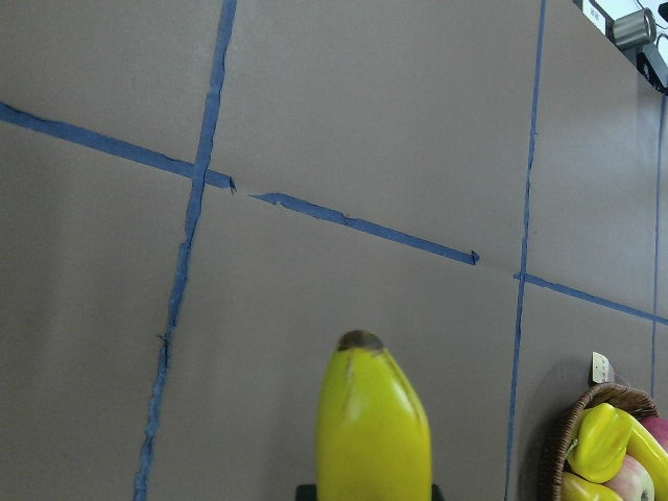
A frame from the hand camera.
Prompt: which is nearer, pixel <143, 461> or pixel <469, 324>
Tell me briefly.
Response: Pixel <143, 461> is closer.

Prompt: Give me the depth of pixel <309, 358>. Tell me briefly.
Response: About 37.5 centimetres.

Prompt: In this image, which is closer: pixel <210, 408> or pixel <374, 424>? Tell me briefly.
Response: Pixel <374, 424> is closer.

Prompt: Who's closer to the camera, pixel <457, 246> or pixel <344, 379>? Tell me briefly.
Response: Pixel <344, 379> is closest.

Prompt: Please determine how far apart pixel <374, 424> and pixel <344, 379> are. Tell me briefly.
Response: Best guess: 1.5 centimetres.

